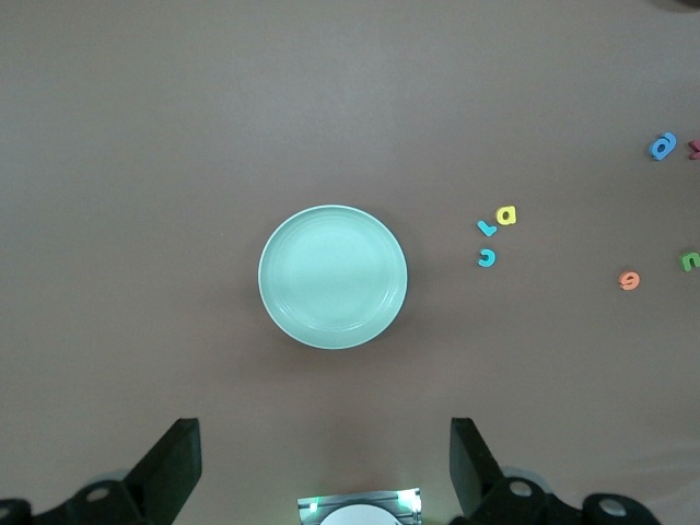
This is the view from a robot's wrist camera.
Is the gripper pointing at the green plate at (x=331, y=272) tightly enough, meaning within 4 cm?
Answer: yes
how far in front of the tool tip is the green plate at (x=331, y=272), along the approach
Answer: 42.4 cm
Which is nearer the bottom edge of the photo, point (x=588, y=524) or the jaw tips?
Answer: point (x=588, y=524)
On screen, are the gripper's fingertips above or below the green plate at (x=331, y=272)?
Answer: below
